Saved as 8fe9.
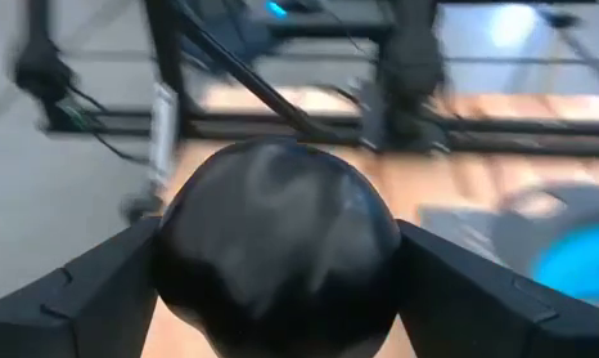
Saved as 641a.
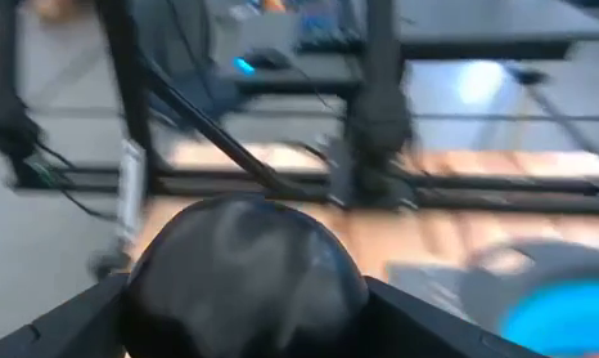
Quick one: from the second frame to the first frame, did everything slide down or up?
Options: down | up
up

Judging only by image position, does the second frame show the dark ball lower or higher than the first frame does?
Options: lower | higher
lower

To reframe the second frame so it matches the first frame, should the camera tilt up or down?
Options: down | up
down

